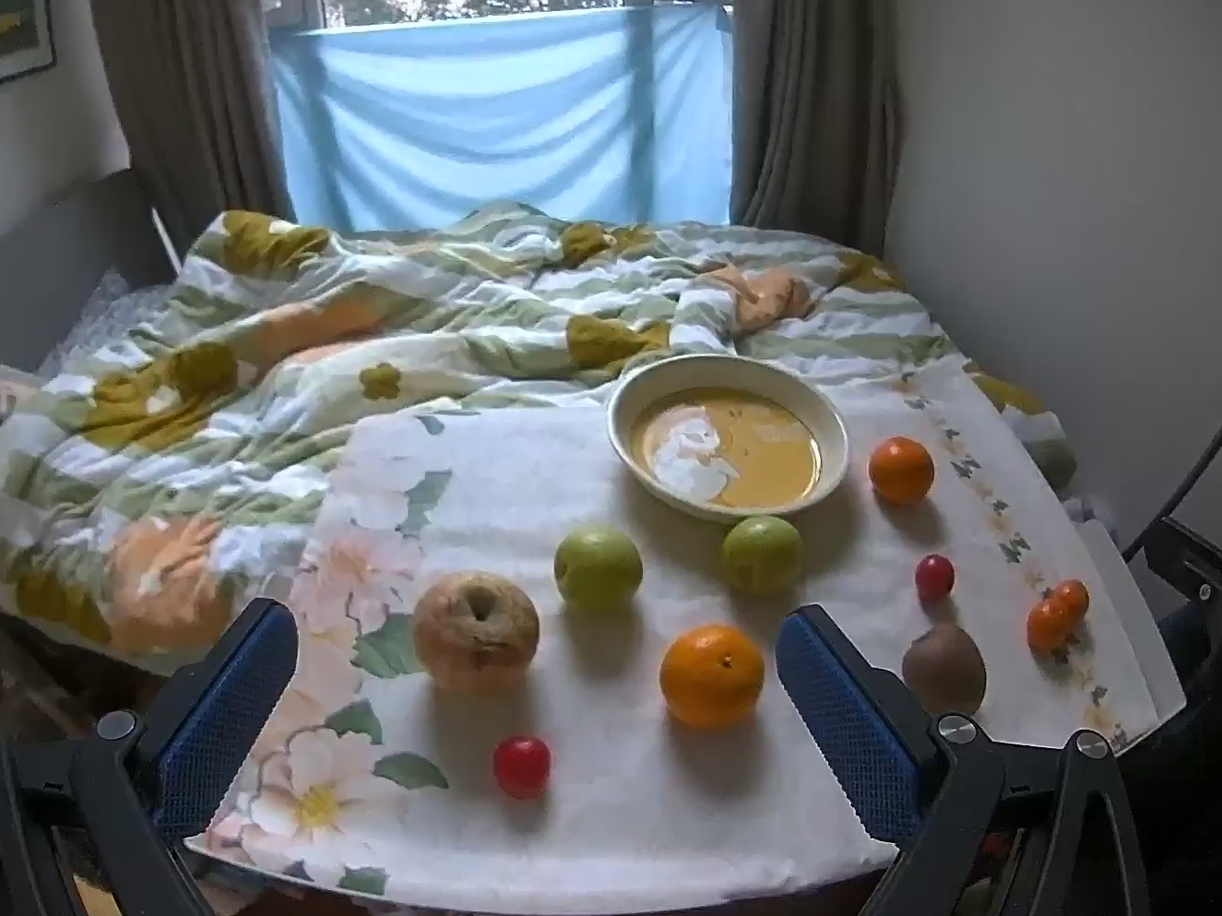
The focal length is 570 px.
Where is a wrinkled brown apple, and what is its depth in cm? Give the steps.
Pixel: (474, 625)
Opposite edges: (413, 632), (539, 632)
Span in pixels = 539 - 413 = 126 px
Physical span ≈ 6.7 cm
Depth = focal length * physical span / span in pixels = 570 * 6.7 / 126 = 30.3 cm
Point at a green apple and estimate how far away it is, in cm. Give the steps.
Pixel: (597, 563)
Opposite edges: (554, 568), (642, 568)
Span in pixels = 642 - 554 = 88 px
Physical span ≈ 5.3 cm
Depth = focal length * physical span / span in pixels = 570 * 5.3 / 88 = 34.3 cm
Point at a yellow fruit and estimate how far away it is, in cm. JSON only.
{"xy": [709, 667], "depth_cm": 26.6}
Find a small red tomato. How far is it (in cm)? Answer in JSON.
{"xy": [520, 763], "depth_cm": 25.6}
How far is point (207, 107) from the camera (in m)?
1.117
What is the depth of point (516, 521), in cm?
41.5
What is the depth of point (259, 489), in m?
0.726
